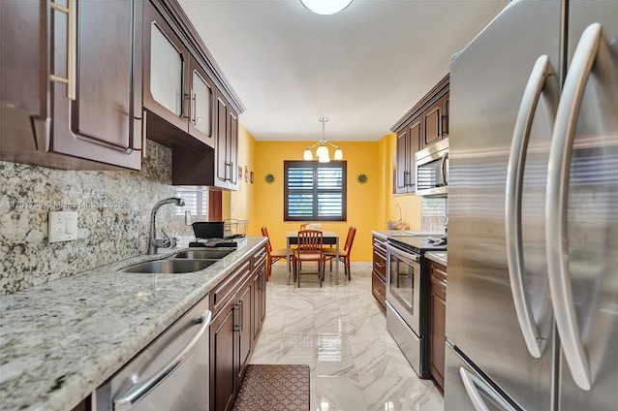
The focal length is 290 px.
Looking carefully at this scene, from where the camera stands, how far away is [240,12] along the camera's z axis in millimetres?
1941

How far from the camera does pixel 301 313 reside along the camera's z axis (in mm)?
3354

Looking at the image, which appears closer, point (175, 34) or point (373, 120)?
point (175, 34)

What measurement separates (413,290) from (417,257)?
0.27 meters

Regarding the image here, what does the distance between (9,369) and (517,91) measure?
128cm

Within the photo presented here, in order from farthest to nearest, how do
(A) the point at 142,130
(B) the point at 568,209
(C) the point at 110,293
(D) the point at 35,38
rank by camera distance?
1. (A) the point at 142,130
2. (C) the point at 110,293
3. (D) the point at 35,38
4. (B) the point at 568,209

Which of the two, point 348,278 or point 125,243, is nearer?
point 125,243

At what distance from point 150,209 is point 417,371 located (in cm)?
218

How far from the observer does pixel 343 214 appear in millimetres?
6074

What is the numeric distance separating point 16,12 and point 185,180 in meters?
1.70

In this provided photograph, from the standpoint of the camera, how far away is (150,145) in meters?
2.02

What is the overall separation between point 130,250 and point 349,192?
4.74 meters

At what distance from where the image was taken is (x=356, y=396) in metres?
1.88

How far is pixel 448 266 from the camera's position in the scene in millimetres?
1137

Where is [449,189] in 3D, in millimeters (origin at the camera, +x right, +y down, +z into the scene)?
(535, -61, 1114)

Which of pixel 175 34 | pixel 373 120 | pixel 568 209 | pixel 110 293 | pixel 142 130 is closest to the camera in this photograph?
pixel 568 209

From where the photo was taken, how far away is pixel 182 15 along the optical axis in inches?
61.4

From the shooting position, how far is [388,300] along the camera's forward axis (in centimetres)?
284

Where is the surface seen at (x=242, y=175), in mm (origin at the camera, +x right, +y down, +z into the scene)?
(-1075, -480, 4766)

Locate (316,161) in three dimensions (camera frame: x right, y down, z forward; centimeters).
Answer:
(15, -90, 602)

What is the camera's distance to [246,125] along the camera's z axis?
4.87 m

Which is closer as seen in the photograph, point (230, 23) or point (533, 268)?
point (533, 268)

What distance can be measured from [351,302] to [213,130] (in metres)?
2.66
